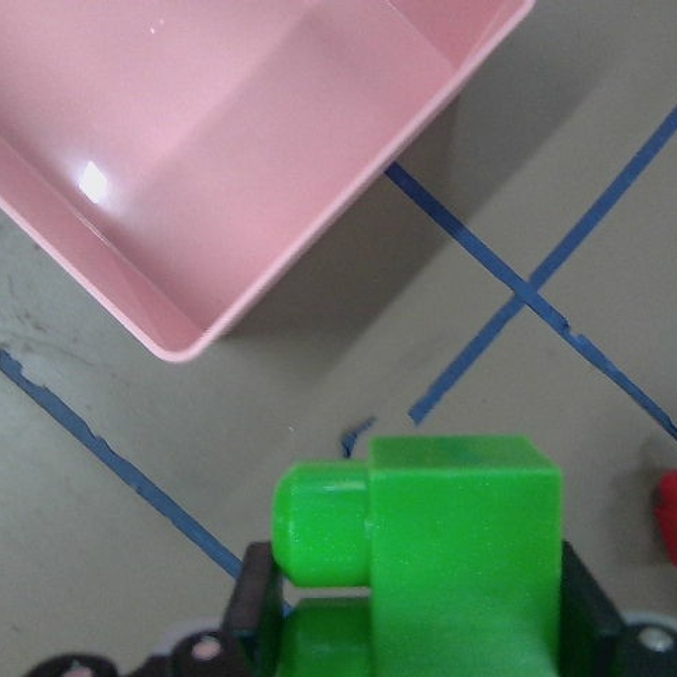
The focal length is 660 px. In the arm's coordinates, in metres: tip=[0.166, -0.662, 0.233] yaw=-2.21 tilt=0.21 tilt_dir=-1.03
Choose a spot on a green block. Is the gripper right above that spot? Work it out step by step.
Green block: pixel (446, 522)
Going straight down, the gripper lands at: (407, 574)
Error right in the picture ≈ 0.003 m
Error up in the picture ≈ 0.018 m
Picture right, in the arm's axes = (cos(yaw), sin(yaw)) = (cos(-2.21), sin(-2.21)) = (-0.597, -0.803)
Picture up, in the arm's axes = (-sin(yaw), cos(yaw)) = (0.803, -0.597)
Move = error right × picture right + error up × picture up = 0.003 × (-0.597, -0.803) + 0.018 × (0.803, -0.597) = (0.013, -0.013) m
New position = tip + move = (0.166, -0.662) + (0.013, -0.013) = (0.179, -0.675) m
Distance to move = √(0.013² + (-0.013)²) = 0.018 m
Lined up (within 0.02 m)? 0.018 < 0.02, so yes
